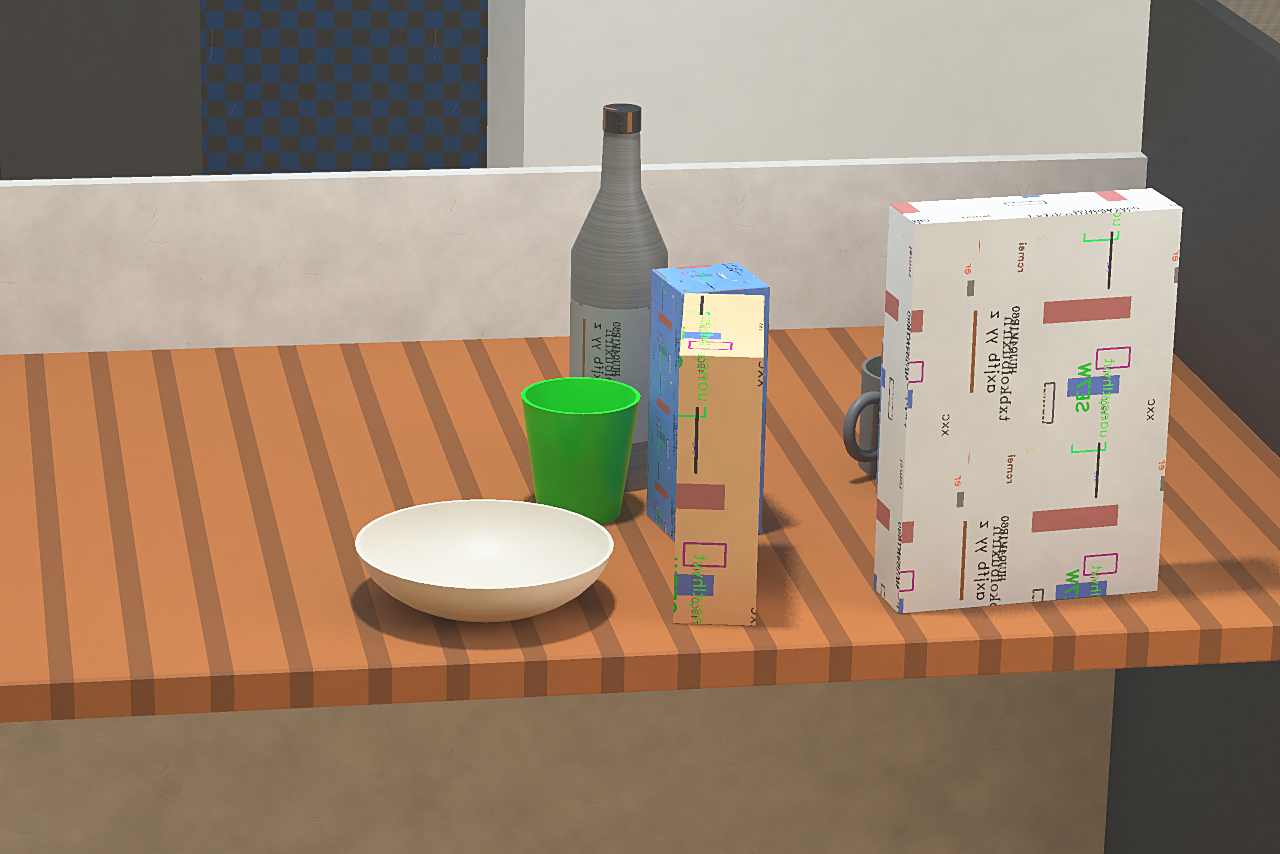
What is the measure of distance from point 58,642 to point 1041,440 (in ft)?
2.35

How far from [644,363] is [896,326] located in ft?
1.02

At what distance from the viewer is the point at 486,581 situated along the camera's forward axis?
283.4 cm

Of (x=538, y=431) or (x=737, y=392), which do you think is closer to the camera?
(x=737, y=392)

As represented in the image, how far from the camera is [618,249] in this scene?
2981mm

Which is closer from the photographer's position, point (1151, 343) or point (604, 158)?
point (1151, 343)

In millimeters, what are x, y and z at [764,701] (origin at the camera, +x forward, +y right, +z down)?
(3578, 115, 254)

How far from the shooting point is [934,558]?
2792 mm

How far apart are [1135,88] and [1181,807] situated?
1.78 m

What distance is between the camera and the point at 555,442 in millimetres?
2935

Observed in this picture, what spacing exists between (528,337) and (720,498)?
28.14 inches

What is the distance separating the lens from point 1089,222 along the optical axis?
8.998ft

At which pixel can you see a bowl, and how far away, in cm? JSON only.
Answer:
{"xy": [484, 557], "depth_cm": 286.3}

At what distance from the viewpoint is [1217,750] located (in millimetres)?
3337

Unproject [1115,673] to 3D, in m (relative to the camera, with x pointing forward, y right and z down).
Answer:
(3.630, 0.447, 0.232)

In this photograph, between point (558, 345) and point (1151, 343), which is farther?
point (558, 345)

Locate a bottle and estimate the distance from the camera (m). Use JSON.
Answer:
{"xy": [617, 277], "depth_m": 2.983}

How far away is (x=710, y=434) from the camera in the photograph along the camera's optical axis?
2725 millimetres

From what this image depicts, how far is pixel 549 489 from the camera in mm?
2958
